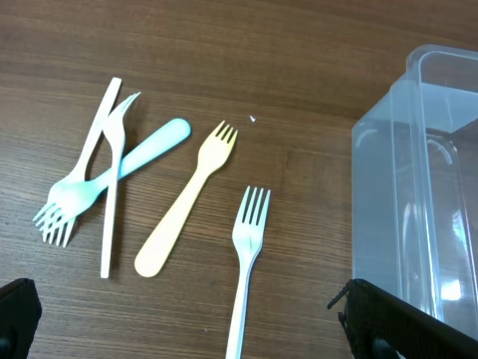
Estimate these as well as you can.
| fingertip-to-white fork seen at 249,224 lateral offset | 49 mm right |
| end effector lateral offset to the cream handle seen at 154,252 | 32 mm left |
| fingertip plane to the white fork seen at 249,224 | 166 mm |
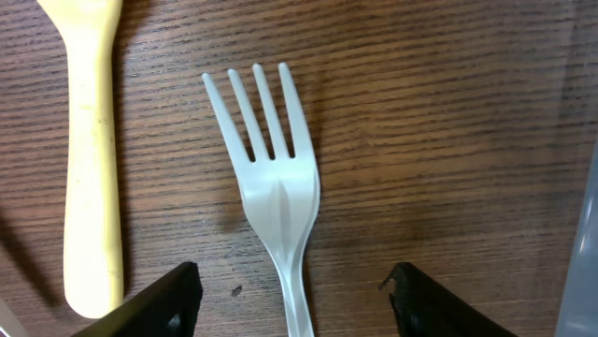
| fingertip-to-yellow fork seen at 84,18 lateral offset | 60 mm left |
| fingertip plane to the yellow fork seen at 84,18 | 24 mm |
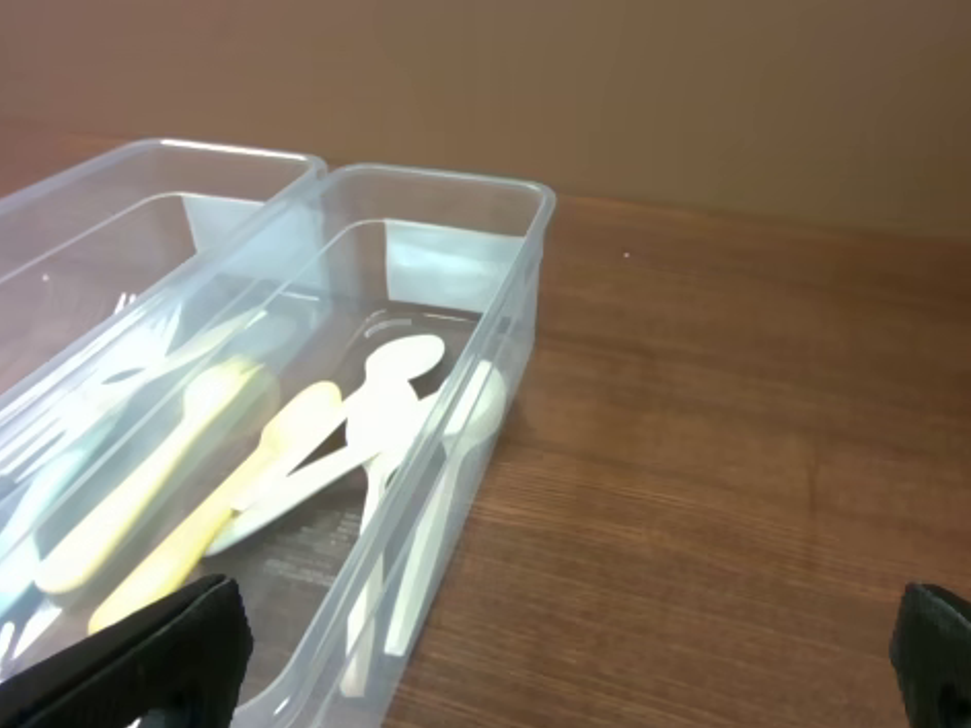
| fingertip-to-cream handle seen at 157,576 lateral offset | 161 mm left |
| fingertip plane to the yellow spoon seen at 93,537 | 156 mm |
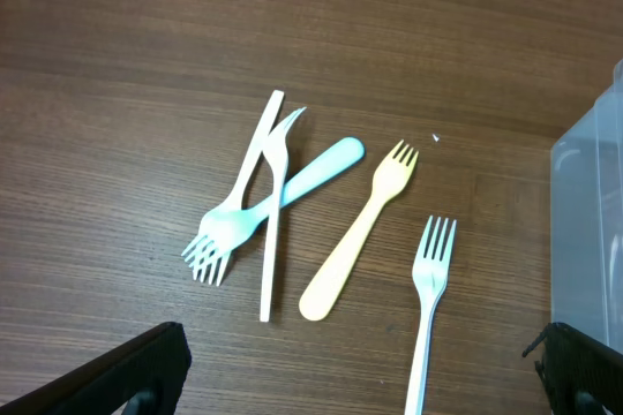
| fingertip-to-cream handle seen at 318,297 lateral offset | 34 mm left |
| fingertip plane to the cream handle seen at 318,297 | 140 mm |
